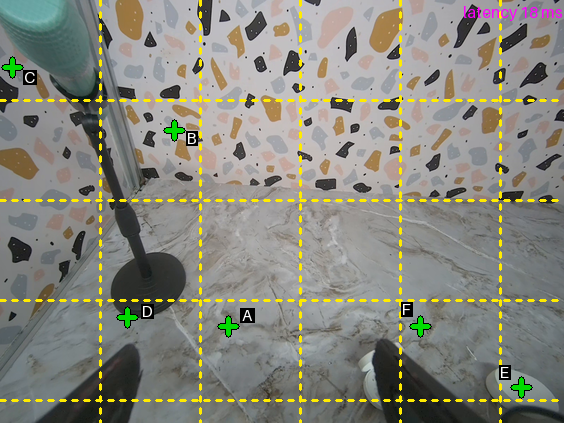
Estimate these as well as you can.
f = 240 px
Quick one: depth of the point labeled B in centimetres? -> Around 57.6 centimeters
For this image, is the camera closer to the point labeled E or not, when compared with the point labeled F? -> Yes
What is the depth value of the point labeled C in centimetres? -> Around 31.6 centimeters
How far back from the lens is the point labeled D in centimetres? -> Around 32.4 centimeters
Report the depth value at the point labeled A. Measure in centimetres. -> Around 33.5 centimeters
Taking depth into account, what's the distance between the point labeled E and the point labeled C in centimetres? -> Around 79.1 centimeters
